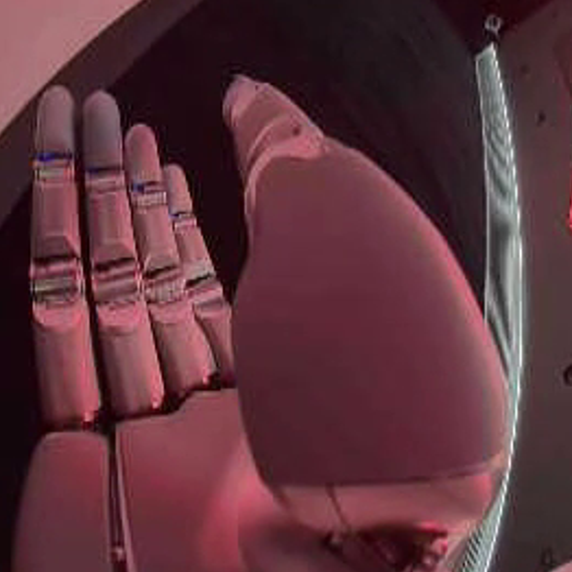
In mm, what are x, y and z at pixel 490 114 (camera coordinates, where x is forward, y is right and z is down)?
(2139, 1925, -1161)

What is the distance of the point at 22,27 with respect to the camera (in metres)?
0.098

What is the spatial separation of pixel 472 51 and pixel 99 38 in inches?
141.56

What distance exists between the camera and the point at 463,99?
1.969 metres

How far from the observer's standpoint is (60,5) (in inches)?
4.58

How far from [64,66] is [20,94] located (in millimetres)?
49

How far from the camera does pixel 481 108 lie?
2.226 m

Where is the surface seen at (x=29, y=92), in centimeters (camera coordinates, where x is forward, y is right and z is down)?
(14.5, -19.4, -10.6)

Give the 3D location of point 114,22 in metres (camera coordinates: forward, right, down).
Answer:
(0.195, -0.162, -0.191)

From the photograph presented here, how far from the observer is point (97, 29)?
17.4 centimetres

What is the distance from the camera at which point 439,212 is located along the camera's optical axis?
4.929ft

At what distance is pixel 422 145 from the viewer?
1.443 metres

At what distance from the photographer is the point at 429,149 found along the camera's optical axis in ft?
4.887

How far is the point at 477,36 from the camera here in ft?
7.307
